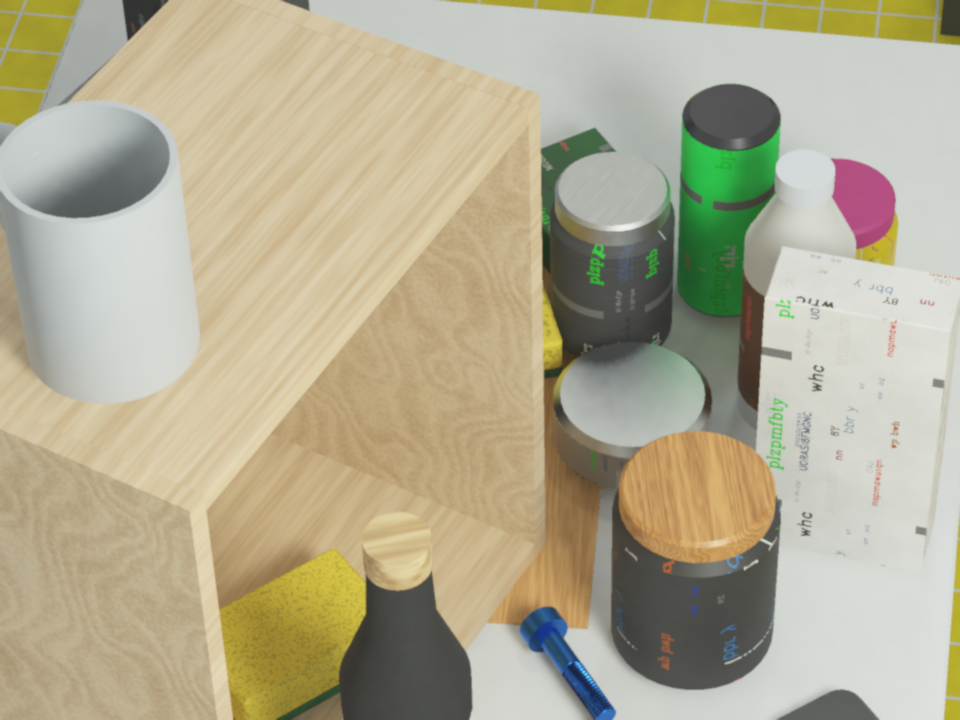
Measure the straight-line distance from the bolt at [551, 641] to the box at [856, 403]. 0.19 m
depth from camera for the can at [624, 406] 1.68 m
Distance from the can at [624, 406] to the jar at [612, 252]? 0.08 m
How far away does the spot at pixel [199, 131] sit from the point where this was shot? 1.42 m
